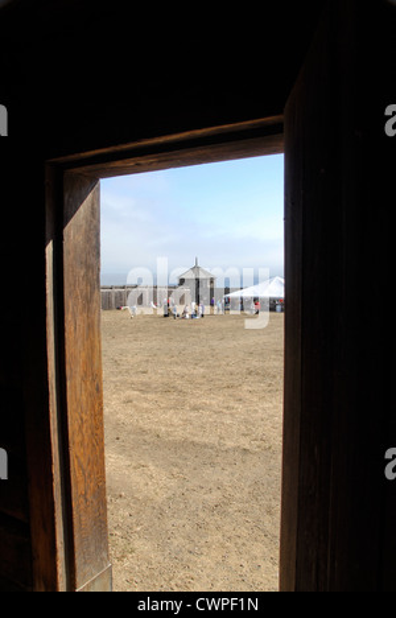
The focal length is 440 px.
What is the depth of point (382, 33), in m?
0.96
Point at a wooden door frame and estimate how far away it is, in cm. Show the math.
Pixel: (82, 342)
Endpoints: (38, 588), (141, 140)
Apparent size = sqrt((141 - 38)^2 + (588 - 140)^2) = 460 px
Actual size ≈ 190.0 cm
Distance from the camera = focal length * actual size / apparent size = 440 * 190.0 / 460 = 181.7 cm
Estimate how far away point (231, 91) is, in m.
1.36
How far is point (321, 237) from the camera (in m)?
1.03
